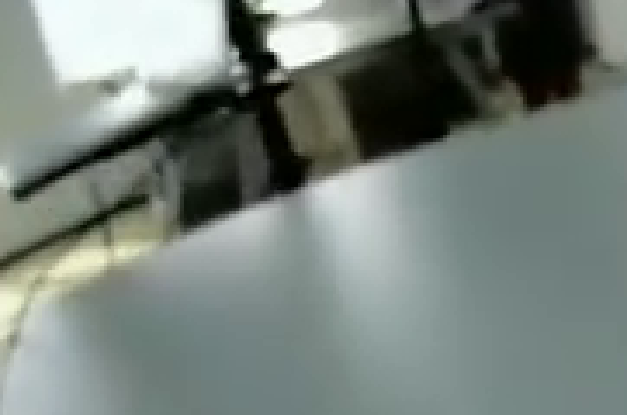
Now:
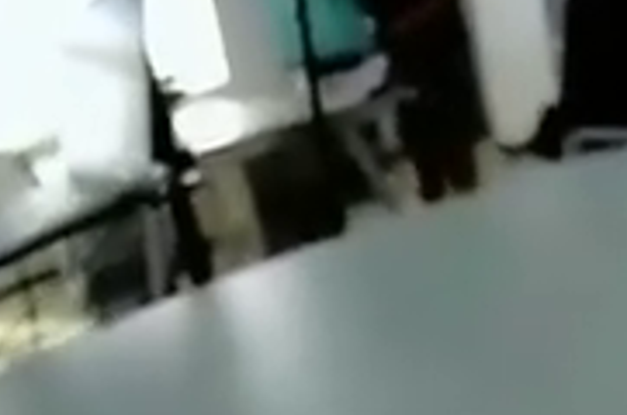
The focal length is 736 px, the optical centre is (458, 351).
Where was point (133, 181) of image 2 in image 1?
[208, 80]
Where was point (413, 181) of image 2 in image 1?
[517, 95]
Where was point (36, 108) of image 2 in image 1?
[118, 30]
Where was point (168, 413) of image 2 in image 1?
[236, 336]
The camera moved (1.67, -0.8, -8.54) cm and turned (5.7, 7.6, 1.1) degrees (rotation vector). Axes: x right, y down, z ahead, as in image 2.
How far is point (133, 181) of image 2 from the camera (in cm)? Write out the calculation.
Match in image 1: (208, 80)
Lens distortion: too large to triangulate
Depth: about 74.4 cm
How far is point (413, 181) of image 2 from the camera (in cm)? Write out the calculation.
Match in image 1: (517, 95)
Lens distortion: too large to triangulate
Depth: about 251.9 cm
